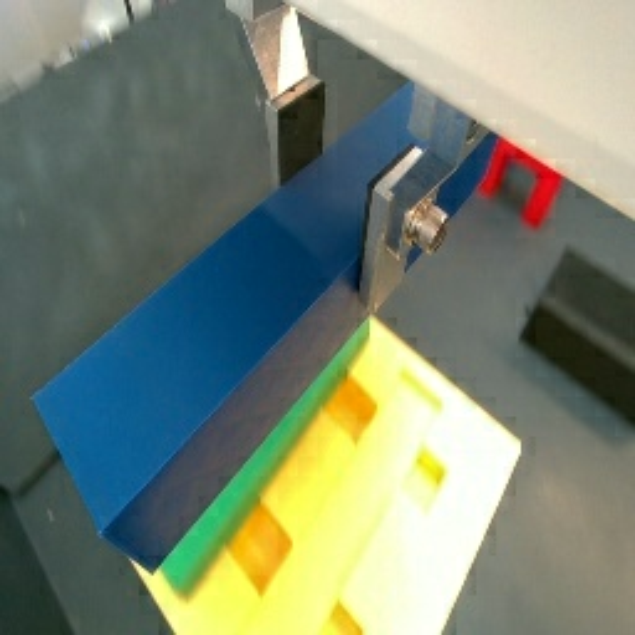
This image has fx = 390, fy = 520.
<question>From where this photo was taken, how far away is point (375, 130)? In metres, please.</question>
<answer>0.177 metres.</answer>
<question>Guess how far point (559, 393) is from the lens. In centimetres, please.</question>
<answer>37.0 centimetres.</answer>
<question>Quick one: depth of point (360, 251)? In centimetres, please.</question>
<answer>14.0 centimetres.</answer>
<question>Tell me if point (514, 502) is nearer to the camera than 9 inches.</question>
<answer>No.</answer>
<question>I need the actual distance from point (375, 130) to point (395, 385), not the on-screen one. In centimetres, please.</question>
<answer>18.2 centimetres.</answer>
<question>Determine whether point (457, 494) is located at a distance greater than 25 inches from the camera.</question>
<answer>No.</answer>
